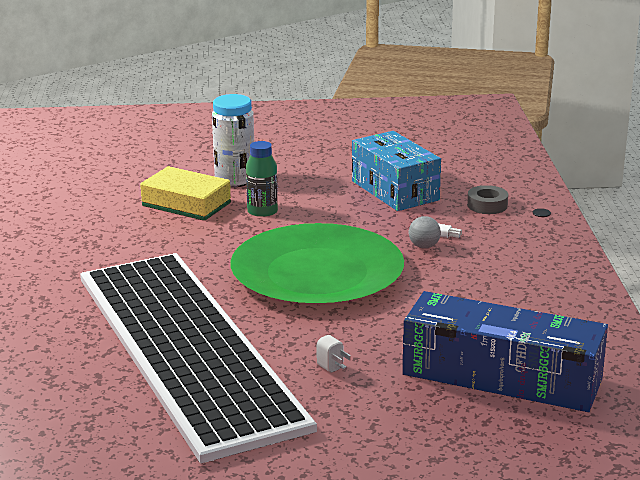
Operator: If I drew a straight line from the bottle at 261,180 to pixel 139,294, how long would it be? Give it in meters. Format: JSON
Robot: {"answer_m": 0.29}
Operator: From where the camera stands, is the bottle at 261,180 or the box at 505,350 closer? Format: JSON
Robot: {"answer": "box"}
Operator: which is deeper the plug at 331,354 or pixel 491,192
Format: JSON
Robot: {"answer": "pixel 491,192"}
Operator: Tell me the distance between the camera and the ball at 424,232. Give it in meters. Format: JSON
Robot: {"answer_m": 1.76}
Operator: Work out how far pixel 17,47 is from the camera's viewpoint. Give it in meters. Format: JSON
Robot: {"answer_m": 4.17}
